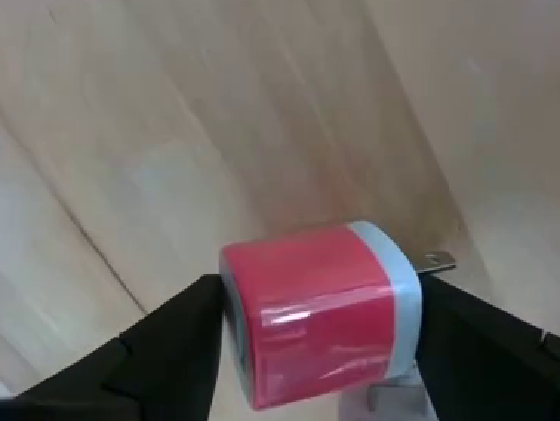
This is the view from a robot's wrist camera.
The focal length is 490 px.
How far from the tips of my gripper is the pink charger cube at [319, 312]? ~2.5 cm
